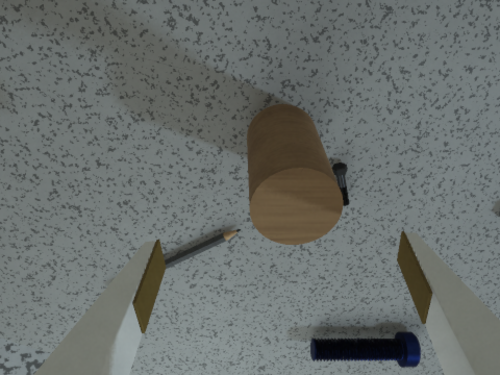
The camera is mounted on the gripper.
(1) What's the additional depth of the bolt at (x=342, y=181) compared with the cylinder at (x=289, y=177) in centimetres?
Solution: 8.9 centimetres
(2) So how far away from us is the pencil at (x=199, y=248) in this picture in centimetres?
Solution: 30.8 centimetres
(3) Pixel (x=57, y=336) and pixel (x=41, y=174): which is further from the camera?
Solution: pixel (x=57, y=336)
